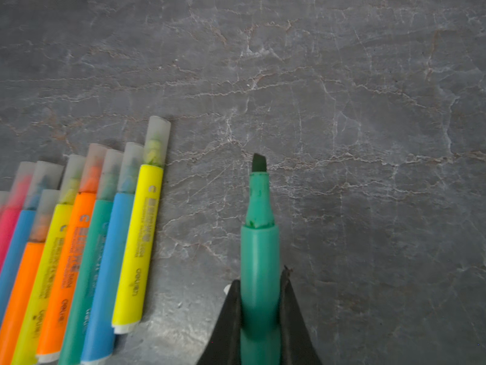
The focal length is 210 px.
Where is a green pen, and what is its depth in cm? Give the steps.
Location: (259, 232)
Edges: (241, 259), (279, 259)
Apparent size = 279 - 241 = 38 px
Physical size ≈ 1.4 cm
Depth = focal length * physical size / apparent size = 210 * 1.4 / 38 = 7.7 cm
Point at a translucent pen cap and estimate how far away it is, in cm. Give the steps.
Location: (159, 126)
Edges: (152, 165), (160, 117)
Apparent size = sqrt((160 - 152)^2 + (165 - 117)^2) = 49 px
Physical size ≈ 3.4 cm
Depth = focal length * physical size / apparent size = 210 * 3.4 / 49 = 14.6 cm
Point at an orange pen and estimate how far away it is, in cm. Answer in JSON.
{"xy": [74, 241], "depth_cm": 14.0}
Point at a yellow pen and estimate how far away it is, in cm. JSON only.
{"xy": [127, 314], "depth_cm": 12.4}
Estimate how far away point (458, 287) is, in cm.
11.3
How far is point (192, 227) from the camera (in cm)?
14.3
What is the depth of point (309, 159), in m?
0.141
